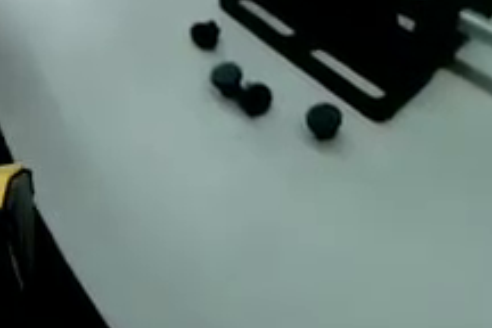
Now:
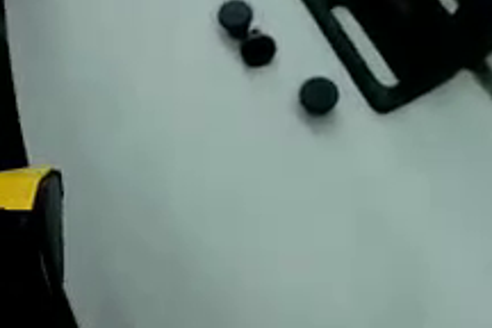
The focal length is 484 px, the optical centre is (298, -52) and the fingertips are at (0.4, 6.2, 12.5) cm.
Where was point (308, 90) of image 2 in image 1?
[313, 117]
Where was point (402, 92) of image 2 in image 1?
[392, 100]
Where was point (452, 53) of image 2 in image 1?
[423, 58]
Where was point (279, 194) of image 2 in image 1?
[314, 213]
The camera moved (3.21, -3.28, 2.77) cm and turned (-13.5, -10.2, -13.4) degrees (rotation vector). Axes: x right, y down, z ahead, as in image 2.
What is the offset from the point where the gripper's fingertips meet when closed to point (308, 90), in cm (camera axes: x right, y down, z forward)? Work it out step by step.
Same point in image 1: (313, 117)
Lens distortion: small
With the camera's turn undone = (313, 117) rotated by (13.5, 10.2, 13.4) degrees = (372, 8)
Parallax in y = 8 - 90 = -82 px
Pixels from centre = 8 - (-52) = 60 px
Depth = (focal length · move down - pixels from centre · move ahead) / parallax = (484 · (-3.28) - 60 · 2.77) / (-82) = (-1587.52 - 166.2) / (-82) = -1753.72 / (-82) = 21.4 cm
Right of the camera ≈ 0.5 cm
Down from the camera ≈ 6.5 cm
Offset = (right, down, depth) - fingertips = (0.5, 6.5, 21.4) - (0.4, 6.2, 12.5) = (0.1, 0.3, 8.9) cm
Between the fingers? no
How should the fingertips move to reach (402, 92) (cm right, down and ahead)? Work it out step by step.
Same point in image 1: (392, 100)
Lens distortion: small
With the camera's turn undone = (392, 100) rotated by (13.5, 10.2, 13.4) degrees = (453, 13)
Parallax in y = 13 - 92 = -79 px
Pixels from centre = 13 - (-52) = 65 px
Depth = (focal length · move down - pixels from centre · move ahead) / parallax = (484 · (-3.28) - 65 · 2.77) / (-79) = (-1587.52 - 180.05) / (-79) = -1767.57 / (-79) = 22.4 cm
Right of the camera ≈ 5.0 cm
Down from the camera ≈ 7.0 cm
Offset = (right, down, depth) - fingertips = (5.0, 7.0, 22.4) - (0.4, 6.2, 12.5) = (4.6, 0.8, 9.9) cm
Between the fingers? no
